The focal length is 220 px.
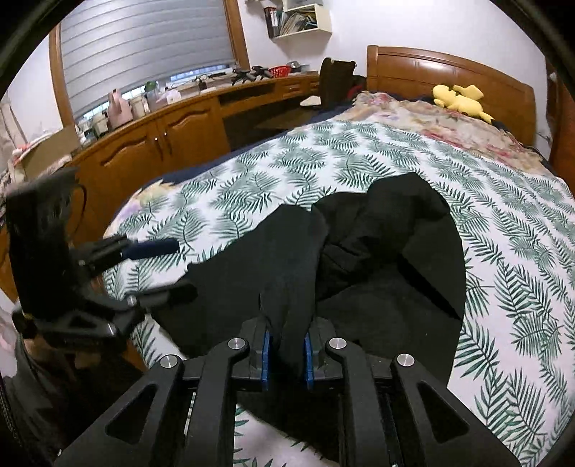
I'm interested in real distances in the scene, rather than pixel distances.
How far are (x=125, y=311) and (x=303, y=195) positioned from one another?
38.8 cm

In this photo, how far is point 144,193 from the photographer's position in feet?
1.696

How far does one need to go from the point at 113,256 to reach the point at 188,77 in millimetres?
1656

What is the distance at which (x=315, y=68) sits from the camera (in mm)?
1596

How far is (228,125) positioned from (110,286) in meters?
1.223

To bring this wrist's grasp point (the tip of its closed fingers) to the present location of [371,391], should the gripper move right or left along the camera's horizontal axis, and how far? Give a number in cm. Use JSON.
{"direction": "right", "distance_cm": 2.5}

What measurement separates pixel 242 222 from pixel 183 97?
3.920ft

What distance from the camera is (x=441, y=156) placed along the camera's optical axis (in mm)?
563

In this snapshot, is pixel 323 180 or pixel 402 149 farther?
pixel 402 149

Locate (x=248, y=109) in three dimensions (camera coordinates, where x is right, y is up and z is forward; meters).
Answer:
(-0.235, 0.841, 1.193)

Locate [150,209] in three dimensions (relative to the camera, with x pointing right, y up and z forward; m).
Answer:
(-0.336, 0.088, 0.474)

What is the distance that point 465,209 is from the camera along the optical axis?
362 millimetres

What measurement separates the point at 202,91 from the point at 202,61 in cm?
34.5

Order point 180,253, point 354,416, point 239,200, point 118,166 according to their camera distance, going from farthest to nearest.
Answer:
point 118,166 → point 239,200 → point 180,253 → point 354,416

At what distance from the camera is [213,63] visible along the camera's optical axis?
1223 mm

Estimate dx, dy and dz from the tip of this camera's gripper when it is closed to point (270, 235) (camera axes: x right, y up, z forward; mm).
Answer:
(-25, 49, 186)

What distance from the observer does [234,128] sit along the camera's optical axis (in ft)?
4.104

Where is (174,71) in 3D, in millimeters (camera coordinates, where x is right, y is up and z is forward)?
(-780, 1208, 1047)

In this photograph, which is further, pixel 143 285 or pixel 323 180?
pixel 323 180

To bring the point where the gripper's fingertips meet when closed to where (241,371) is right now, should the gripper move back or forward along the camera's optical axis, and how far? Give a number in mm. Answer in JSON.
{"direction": "back", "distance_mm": 59}

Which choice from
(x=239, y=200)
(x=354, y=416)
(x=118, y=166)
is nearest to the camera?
(x=354, y=416)

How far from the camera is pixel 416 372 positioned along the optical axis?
0.058 metres

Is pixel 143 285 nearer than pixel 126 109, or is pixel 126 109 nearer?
pixel 143 285

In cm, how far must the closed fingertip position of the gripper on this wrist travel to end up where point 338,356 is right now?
5.8

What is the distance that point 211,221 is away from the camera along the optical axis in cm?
41.5

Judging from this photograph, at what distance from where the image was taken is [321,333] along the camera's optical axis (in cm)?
9.0

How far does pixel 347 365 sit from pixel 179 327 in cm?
20.7
